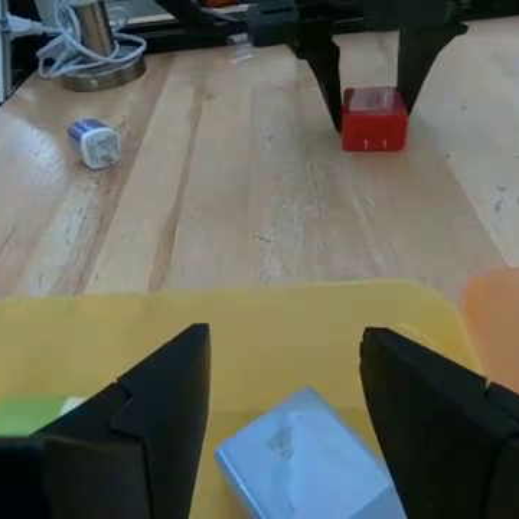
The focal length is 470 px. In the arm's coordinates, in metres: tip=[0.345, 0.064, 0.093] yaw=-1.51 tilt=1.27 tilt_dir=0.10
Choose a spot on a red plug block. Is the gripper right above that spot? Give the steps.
Red plug block: at (375, 117)
Where the gripper would land: (301, 486)
Offset right in the picture ≈ 0.080 m
Offset up in the picture ≈ 0.252 m
Picture right, in the arm's axes = (cos(yaw), sin(yaw)) = (cos(-1.51), sin(-1.51)) = (0.061, -0.998)
Picture up, in the arm's axes = (-sin(yaw), cos(yaw)) = (0.998, 0.061)
Move = offset right * picture right + offset up * picture up = 0.080 * (0.061, -0.998) + 0.252 * (0.998, 0.061) = (0.256, -0.064) m
New position = tip + move = (0.345, 0.064) + (0.256, -0.064) = (0.601, 0.000) m
Length of the move = sqrt(0.256^2 + (-0.064)^2) = 0.264 m
Lined up (within 0.02 m)? 0.264 >= 0.02, so no
